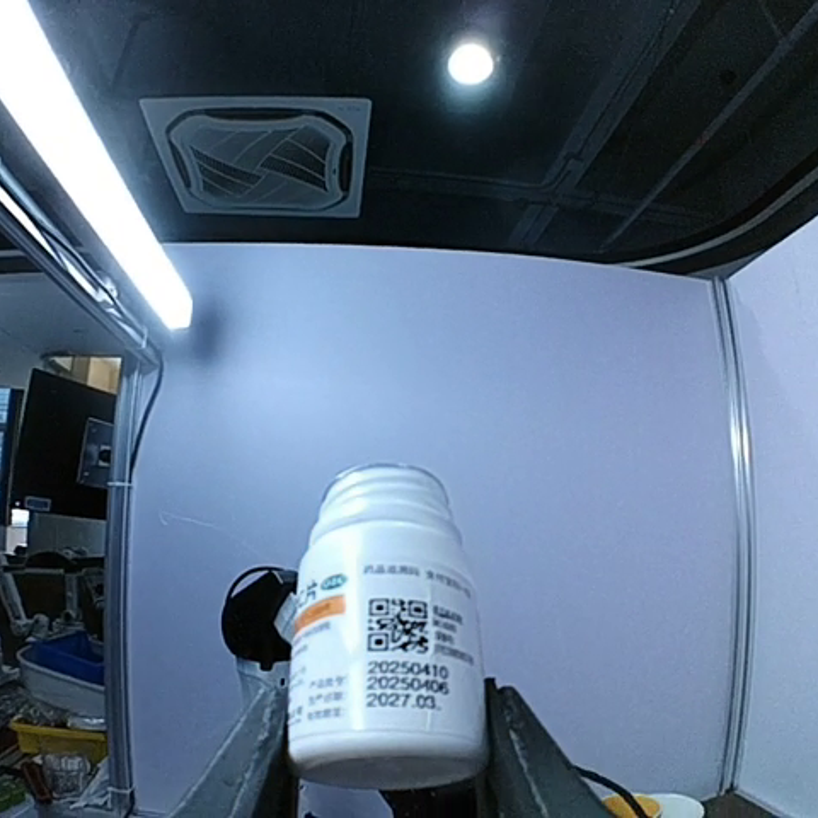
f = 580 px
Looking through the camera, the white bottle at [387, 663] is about 3 inches away.
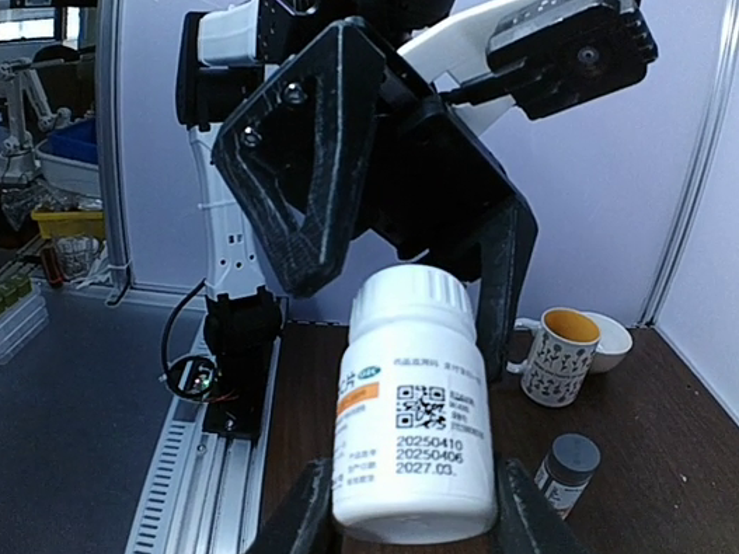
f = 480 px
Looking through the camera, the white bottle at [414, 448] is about 3 inches away.
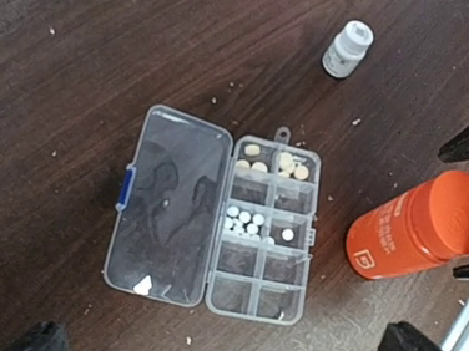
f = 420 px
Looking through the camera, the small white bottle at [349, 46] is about 13 inches away.
